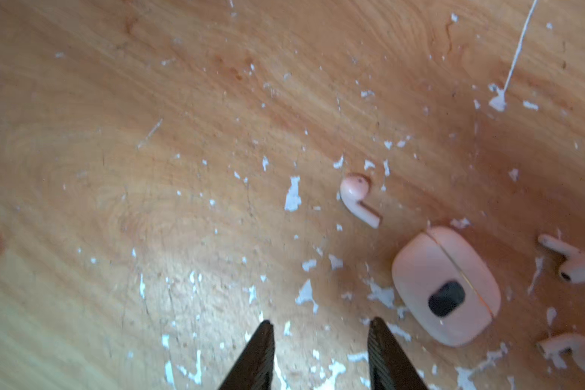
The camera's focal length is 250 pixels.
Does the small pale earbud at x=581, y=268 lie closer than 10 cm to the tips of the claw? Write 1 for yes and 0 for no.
0
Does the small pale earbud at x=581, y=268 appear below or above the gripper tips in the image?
above
